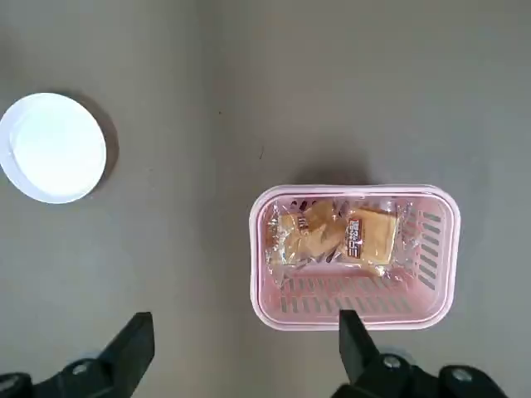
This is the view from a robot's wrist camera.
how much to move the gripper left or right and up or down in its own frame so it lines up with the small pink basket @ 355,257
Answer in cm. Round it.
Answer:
14 cm to the right, 6 cm down.
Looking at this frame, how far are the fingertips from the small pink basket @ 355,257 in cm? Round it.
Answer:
34 cm.
